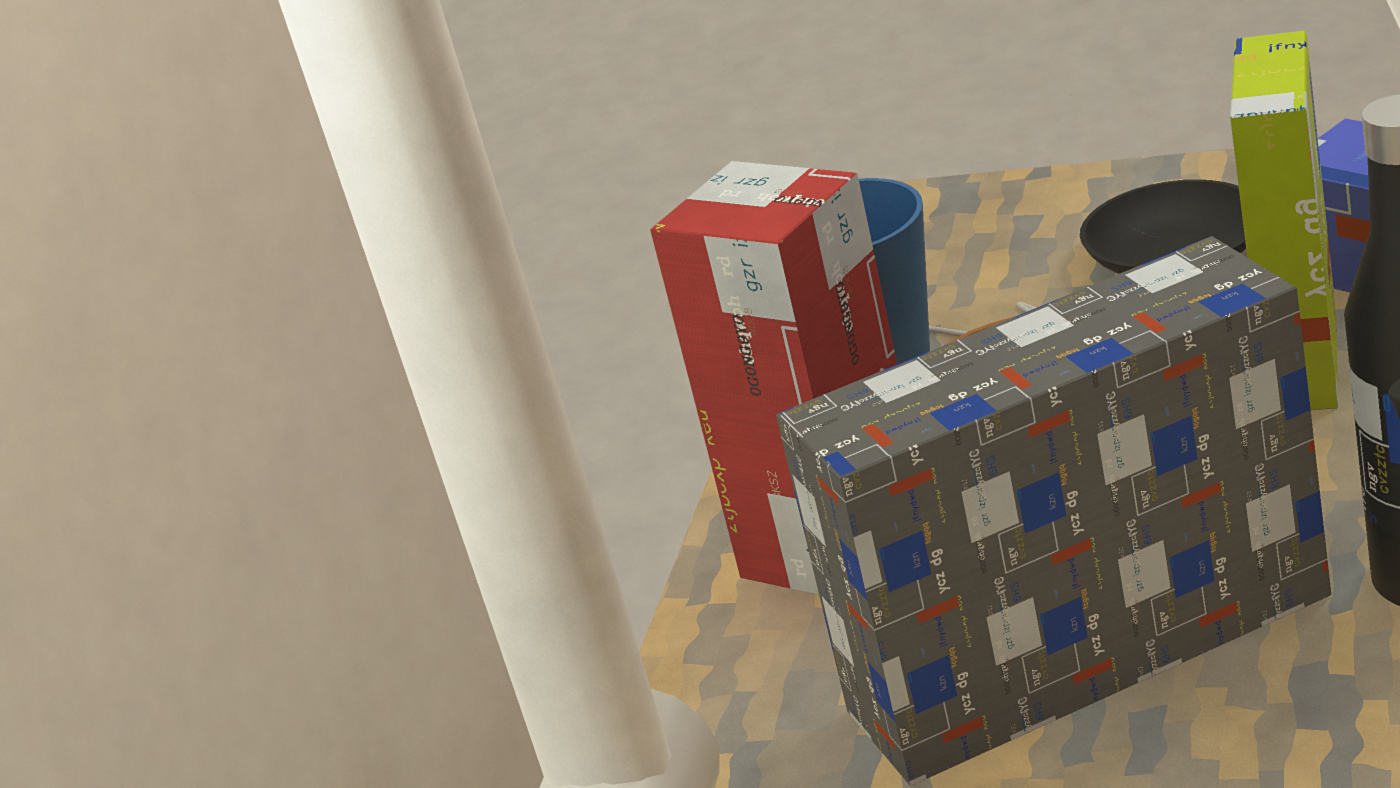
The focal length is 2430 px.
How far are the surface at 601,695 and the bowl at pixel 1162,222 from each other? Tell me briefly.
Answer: About 27.8 in apart.
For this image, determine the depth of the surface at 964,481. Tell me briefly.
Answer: 39.2 in or so.
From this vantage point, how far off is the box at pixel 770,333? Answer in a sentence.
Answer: Its depth is about 43.7 in.
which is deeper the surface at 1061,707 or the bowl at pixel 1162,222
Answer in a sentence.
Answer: The bowl at pixel 1162,222 sits farther back.
